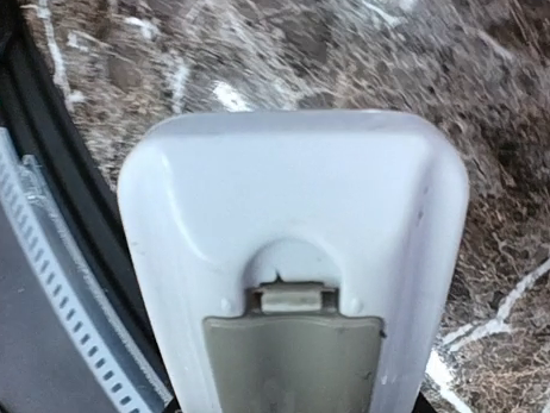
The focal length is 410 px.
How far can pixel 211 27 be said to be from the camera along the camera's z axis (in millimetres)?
194

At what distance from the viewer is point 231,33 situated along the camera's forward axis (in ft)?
0.620

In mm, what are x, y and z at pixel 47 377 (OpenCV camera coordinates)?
(-215, 160, 319)

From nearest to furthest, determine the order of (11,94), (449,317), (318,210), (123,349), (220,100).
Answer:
(318,210) → (449,317) → (220,100) → (123,349) → (11,94)

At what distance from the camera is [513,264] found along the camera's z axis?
14.7 centimetres

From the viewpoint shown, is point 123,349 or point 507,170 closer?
point 507,170

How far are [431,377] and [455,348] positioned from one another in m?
0.019

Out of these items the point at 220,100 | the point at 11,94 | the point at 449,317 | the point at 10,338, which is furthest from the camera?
the point at 10,338

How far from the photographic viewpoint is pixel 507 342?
0.151 metres

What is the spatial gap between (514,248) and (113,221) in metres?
0.222

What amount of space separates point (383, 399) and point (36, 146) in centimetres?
30.0

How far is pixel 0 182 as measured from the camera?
0.304 metres

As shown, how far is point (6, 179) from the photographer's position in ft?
0.977

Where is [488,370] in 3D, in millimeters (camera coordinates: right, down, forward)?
(95, 74, 155)

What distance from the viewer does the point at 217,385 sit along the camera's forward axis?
64 millimetres

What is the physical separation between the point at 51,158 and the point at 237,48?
0.169 m

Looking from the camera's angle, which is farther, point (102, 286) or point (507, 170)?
point (102, 286)

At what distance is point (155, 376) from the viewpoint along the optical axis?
24.4 cm

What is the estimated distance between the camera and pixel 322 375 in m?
0.061

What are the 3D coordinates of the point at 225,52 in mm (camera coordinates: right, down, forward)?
(-25, -76, 192)

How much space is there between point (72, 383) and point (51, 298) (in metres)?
0.079

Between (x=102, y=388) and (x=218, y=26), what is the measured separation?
0.875 ft

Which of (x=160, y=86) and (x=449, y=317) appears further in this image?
(x=160, y=86)
